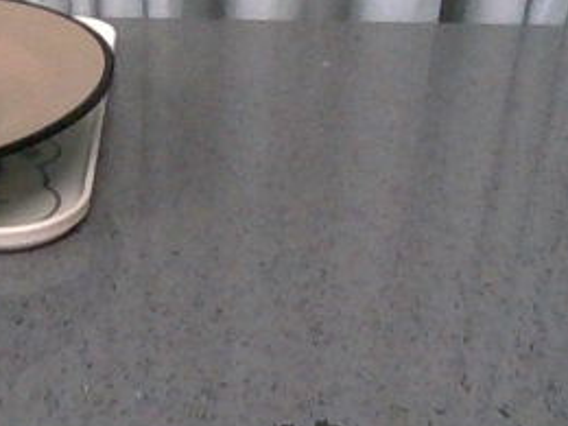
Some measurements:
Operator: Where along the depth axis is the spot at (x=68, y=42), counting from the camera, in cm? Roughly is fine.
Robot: 45 centimetres
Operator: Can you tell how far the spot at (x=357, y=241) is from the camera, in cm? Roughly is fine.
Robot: 38 centimetres
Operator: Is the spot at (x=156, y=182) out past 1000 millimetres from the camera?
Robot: no
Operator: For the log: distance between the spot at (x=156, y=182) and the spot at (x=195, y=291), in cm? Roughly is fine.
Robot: 9 centimetres
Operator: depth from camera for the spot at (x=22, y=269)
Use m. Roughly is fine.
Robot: 0.34 metres
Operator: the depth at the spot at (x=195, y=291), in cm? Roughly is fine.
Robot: 34 centimetres
